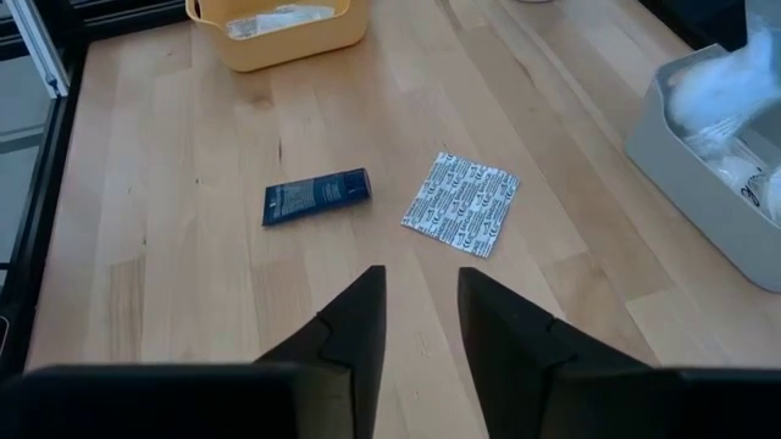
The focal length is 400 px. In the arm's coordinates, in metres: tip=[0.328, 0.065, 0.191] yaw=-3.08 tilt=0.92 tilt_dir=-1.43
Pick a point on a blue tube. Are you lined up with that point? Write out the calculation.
Blue tube: at (299, 199)
Where the gripper would land, going straight down: (432, 395)
Offset right in the picture: about -0.112 m
Offset up in the picture: about 0.164 m
Picture right, in the arm's axes = (cos(yaw), sin(yaw)) = (cos(-3.08), sin(-3.08)) = (-0.998, -0.062)
Picture up, in the arm's axes = (-sin(yaw), cos(yaw)) = (0.062, -0.998)
Move = offset right * picture right + offset up * picture up = -0.112 * (-0.998, -0.062) + 0.164 * (0.062, -0.998) = (0.122, -0.157) m
Target = tip + move = (0.328, 0.065) + (0.122, -0.157) = (0.450, -0.092) m
Length of the move = sqrt(0.122^2 + (-0.157)^2) = 0.199 m
Lined up (within 0.02 m)? 0.199 >= 0.02, so no
